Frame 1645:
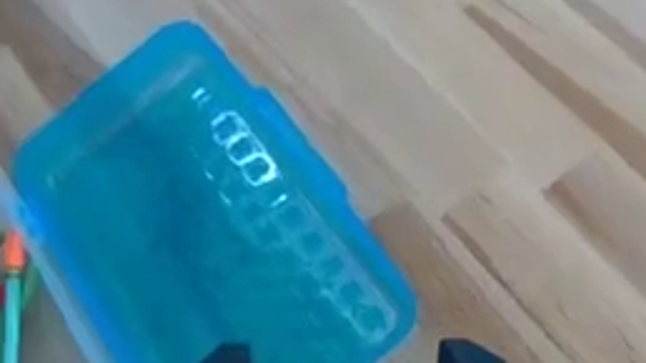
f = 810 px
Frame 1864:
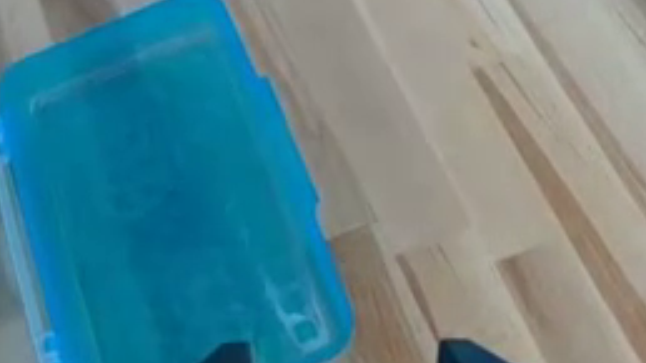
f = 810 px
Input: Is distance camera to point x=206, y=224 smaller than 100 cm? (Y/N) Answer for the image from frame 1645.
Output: Y
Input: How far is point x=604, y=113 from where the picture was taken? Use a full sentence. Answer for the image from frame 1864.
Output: By my estimate, point x=604, y=113 is 48.2 cm from the camera.
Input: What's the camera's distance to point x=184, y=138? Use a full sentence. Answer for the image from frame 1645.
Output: Along the camera's viewing axis, point x=184, y=138 is 45.8 cm out.
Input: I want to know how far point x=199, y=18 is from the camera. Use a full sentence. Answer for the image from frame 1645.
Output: Measured from the camera, point x=199, y=18 is 51.3 cm away.
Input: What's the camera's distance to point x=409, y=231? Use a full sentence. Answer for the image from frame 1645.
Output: Point x=409, y=231 is at a depth of 42.6 cm.
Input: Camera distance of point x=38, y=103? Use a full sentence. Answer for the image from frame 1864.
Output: The range from the camera to point x=38, y=103 is 46.0 cm.
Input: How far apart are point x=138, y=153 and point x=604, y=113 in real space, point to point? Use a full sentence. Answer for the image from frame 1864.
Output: The Euclidean distance from point x=138, y=153 to point x=604, y=113 measures 26.8 cm.
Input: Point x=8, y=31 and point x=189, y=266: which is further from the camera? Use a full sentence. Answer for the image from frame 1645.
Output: For point x=8, y=31 versus point x=189, y=266, the deeper object is point x=8, y=31.
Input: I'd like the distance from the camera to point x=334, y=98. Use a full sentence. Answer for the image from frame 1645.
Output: The range from the camera to point x=334, y=98 is 47.0 cm.
